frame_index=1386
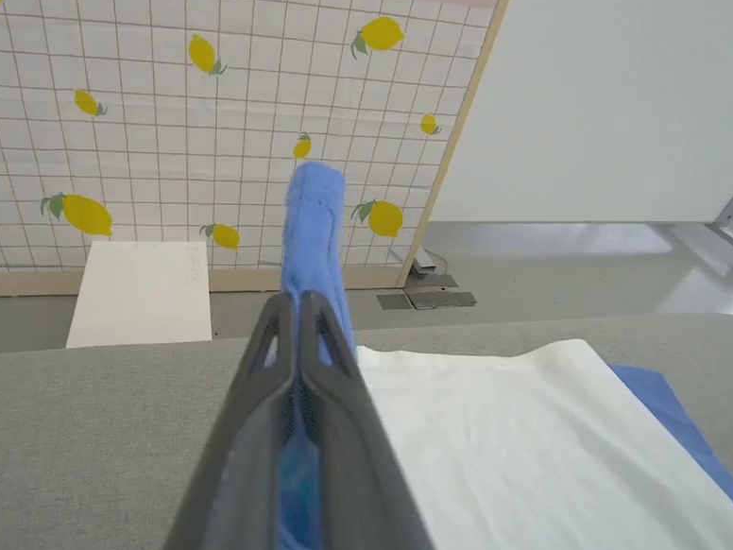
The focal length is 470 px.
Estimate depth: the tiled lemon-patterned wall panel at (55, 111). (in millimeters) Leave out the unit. 653
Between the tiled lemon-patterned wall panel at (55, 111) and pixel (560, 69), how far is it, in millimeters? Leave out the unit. 1039
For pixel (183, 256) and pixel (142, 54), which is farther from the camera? pixel (183, 256)
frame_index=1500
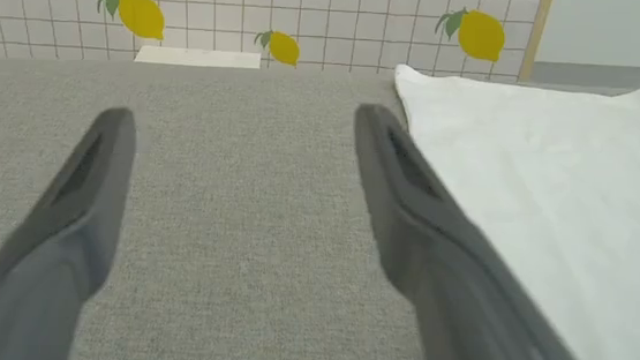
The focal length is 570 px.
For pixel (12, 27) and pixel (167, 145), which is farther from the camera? pixel (12, 27)
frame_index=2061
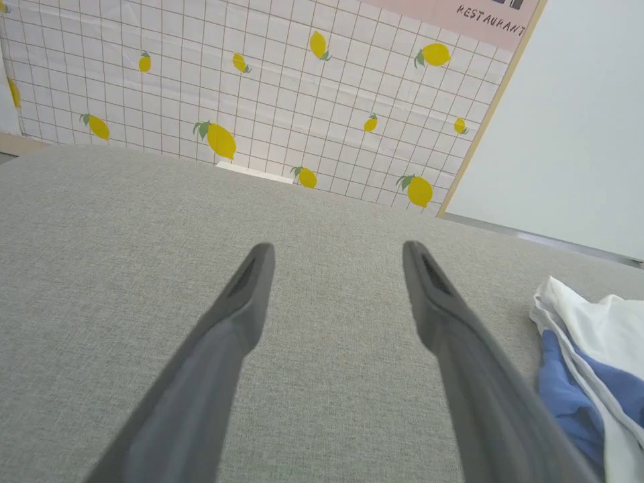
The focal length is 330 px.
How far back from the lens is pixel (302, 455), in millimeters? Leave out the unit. 185
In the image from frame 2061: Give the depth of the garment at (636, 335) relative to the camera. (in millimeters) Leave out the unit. 291
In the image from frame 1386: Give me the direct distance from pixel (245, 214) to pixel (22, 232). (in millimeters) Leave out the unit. 422
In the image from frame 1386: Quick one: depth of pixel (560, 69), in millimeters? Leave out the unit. 1114
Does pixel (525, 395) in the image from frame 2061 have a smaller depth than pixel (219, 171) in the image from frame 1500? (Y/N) Y
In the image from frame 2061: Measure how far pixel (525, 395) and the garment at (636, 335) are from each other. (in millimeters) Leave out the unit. 343
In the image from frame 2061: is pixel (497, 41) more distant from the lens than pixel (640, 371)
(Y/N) Y
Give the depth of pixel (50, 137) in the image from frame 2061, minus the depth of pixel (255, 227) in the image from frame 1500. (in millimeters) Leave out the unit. 611
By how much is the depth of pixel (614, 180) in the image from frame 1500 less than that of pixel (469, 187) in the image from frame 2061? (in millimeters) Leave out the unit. 766
